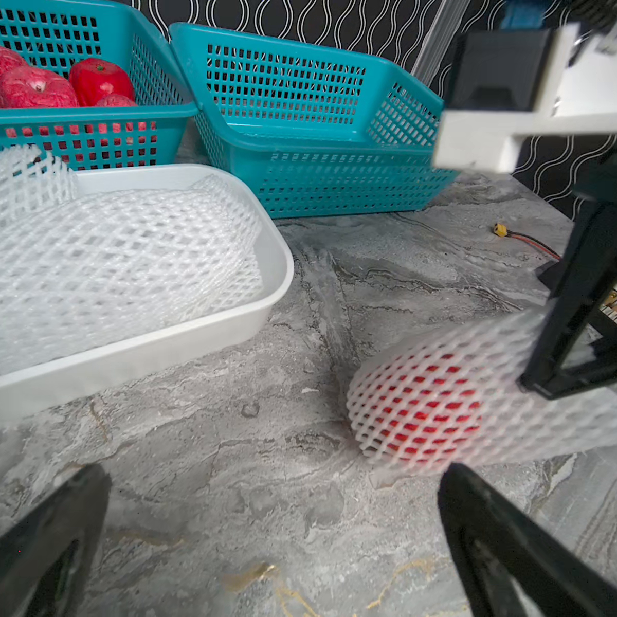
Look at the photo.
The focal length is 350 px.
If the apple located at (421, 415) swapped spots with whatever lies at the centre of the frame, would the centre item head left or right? Right
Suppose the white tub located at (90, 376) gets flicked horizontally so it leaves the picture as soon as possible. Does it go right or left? Left
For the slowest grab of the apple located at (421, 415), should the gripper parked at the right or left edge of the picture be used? Left
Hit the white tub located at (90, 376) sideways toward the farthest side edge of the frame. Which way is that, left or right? Right
